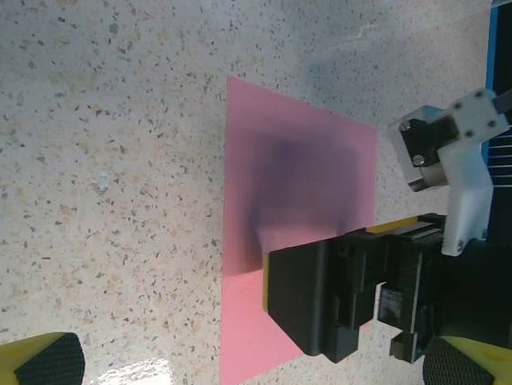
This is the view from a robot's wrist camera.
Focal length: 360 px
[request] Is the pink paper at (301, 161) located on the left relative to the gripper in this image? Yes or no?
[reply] no
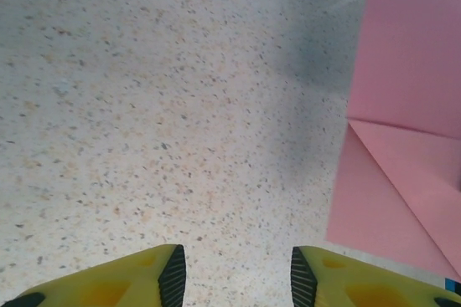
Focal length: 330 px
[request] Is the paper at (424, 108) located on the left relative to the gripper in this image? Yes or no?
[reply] no
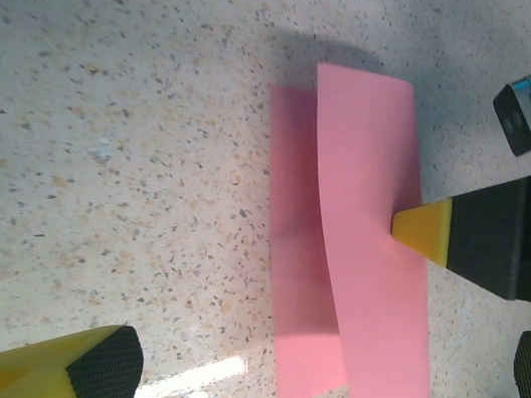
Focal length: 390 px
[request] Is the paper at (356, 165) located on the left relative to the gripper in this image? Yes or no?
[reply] no
